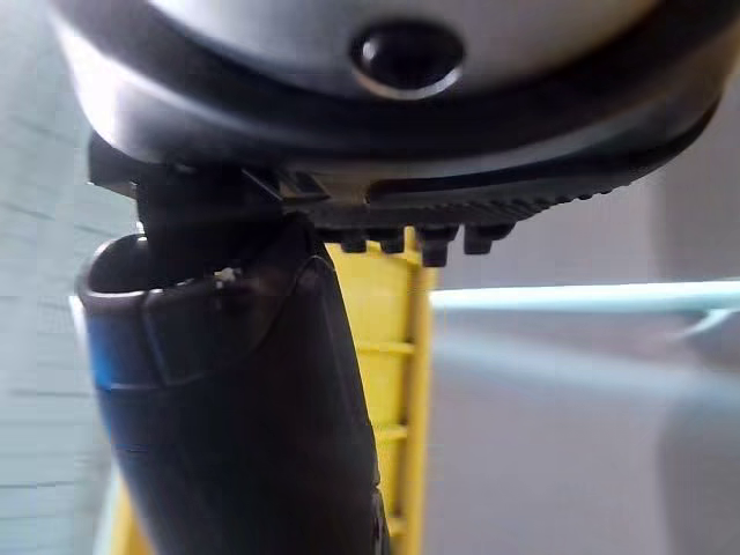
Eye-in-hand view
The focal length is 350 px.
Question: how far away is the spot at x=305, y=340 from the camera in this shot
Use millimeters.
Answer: 65 mm

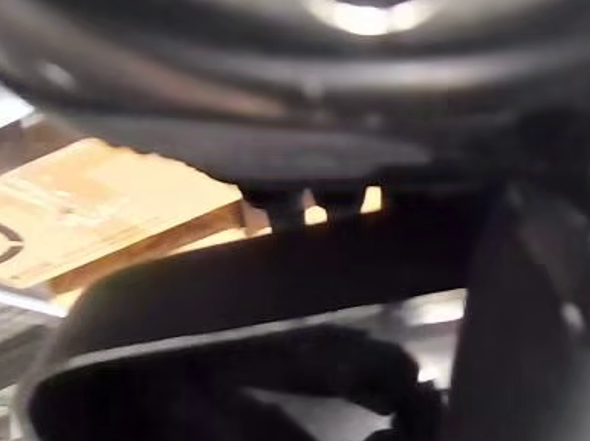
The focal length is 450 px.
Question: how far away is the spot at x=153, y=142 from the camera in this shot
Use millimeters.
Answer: 66 mm

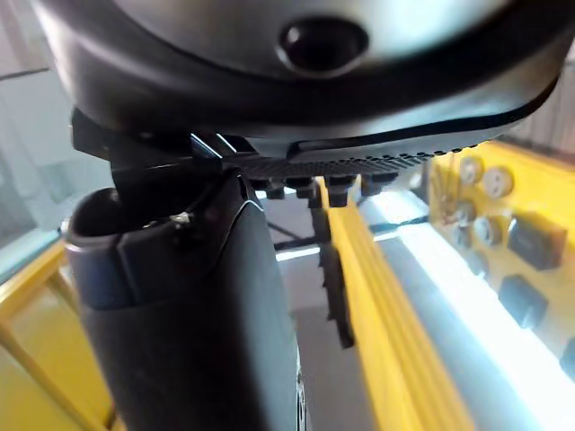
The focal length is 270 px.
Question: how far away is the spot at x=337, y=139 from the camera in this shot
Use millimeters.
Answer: 66 mm

